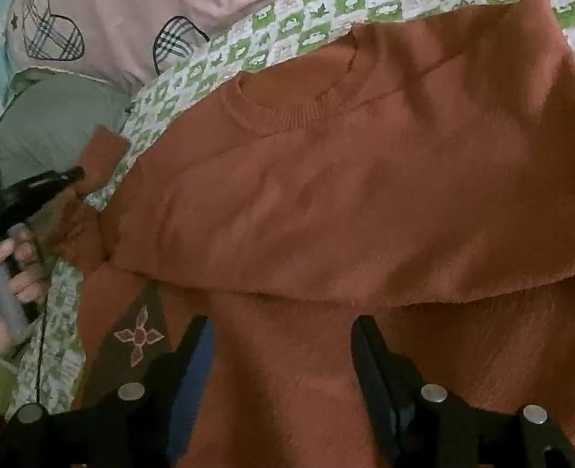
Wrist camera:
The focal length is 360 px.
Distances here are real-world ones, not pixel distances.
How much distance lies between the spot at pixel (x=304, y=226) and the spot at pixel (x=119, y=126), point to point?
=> Approx. 494 mm
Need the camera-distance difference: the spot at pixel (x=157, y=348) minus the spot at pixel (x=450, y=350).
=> Approx. 120 mm
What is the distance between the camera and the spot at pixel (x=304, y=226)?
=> Approx. 245 mm
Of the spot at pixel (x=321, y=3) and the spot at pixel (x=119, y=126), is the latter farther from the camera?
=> Yes
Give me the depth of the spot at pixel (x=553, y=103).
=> Approx. 157 mm
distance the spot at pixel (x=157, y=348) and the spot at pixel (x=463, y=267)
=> Approx. 232 mm
